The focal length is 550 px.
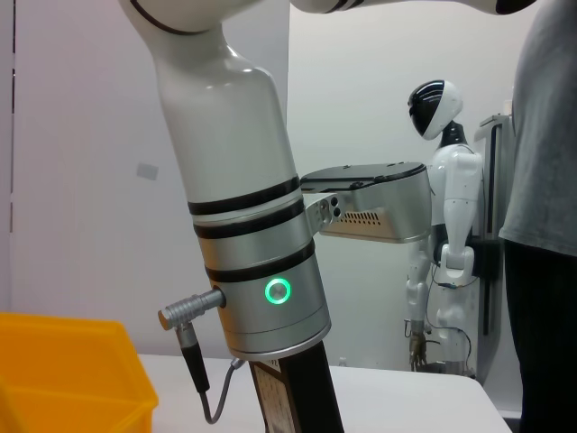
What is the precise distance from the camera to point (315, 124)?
265.8 cm

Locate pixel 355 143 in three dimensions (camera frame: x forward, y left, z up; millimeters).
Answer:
(2656, -355, 363)

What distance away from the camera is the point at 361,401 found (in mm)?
613

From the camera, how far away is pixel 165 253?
0.806m

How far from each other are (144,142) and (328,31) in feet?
6.666

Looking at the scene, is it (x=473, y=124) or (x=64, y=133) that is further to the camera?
(x=473, y=124)

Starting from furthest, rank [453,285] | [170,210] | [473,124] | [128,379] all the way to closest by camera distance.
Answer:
[473,124] > [453,285] > [170,210] > [128,379]

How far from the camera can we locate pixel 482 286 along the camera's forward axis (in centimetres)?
190.6

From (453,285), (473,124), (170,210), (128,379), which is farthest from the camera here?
(473,124)

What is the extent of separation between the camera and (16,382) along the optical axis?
0.459 metres

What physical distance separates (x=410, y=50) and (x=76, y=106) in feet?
6.983

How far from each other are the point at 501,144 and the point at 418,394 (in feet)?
4.712

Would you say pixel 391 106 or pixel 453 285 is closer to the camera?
pixel 453 285

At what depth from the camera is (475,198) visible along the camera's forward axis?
1.765m

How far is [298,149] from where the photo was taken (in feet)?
8.735

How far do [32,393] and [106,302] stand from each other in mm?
363

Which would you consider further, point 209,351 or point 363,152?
point 363,152

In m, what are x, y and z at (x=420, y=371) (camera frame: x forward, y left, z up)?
(2.225, -0.557, -0.614)

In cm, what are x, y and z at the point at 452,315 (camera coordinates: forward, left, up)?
(174.4, -53.6, -30.5)

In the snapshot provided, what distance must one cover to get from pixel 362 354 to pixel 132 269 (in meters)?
2.101

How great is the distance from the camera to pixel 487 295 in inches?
74.63

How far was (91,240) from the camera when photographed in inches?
31.88

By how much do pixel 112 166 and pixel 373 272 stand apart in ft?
6.656
